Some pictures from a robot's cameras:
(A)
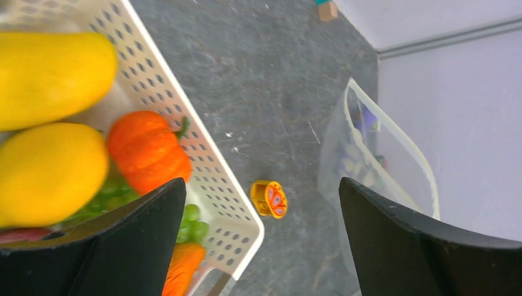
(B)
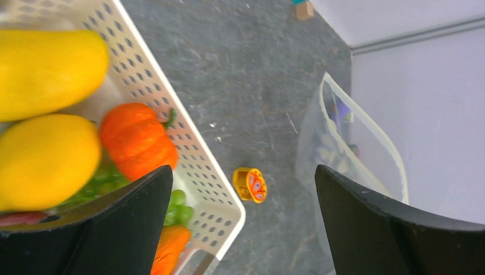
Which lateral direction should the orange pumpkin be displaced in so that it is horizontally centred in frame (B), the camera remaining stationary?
right
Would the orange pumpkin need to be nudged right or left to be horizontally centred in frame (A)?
right
